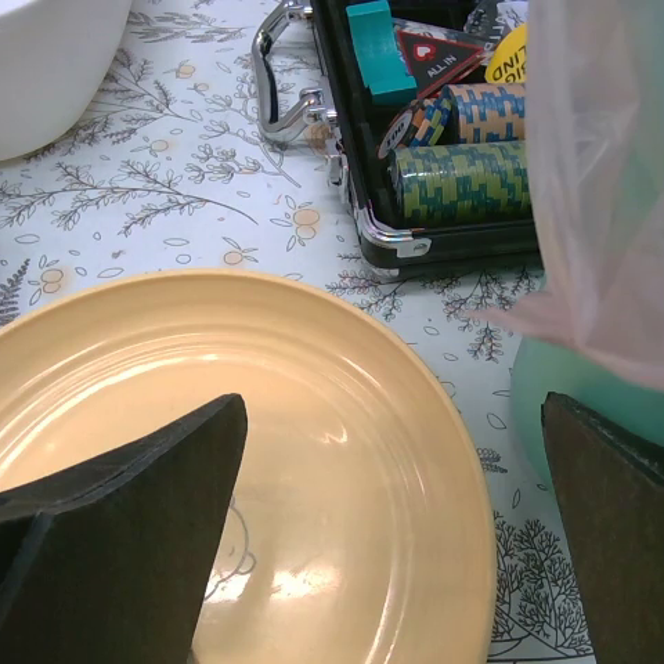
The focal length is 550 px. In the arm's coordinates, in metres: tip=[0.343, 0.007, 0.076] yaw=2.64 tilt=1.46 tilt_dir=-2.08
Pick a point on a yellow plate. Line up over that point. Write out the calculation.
Yellow plate: at (356, 556)
Where the gripper would land: (380, 477)
Gap right in the image ≈ -0.008 m
Gap up in the image ≈ -0.026 m
Image right, in the arm's axes = (cos(yaw), sin(yaw)) = (cos(2.64), sin(2.64)) = (-0.877, 0.481)
Image up, in the arm's axes = (-sin(yaw), cos(yaw)) = (-0.481, -0.877)
Move = gap right · image right + gap up · image up = -0.008 · (-0.877, 0.481) + (-0.026) · (-0.481, -0.877) = (0.020, 0.019) m
Goal = tip + move = (0.343, 0.007) + (0.020, 0.019) = (0.363, 0.026) m
Length of the move = √(0.020² + 0.019²) = 0.028 m
Already lined up (within 0.02 m)? 0.028 ≥ 0.02, so no
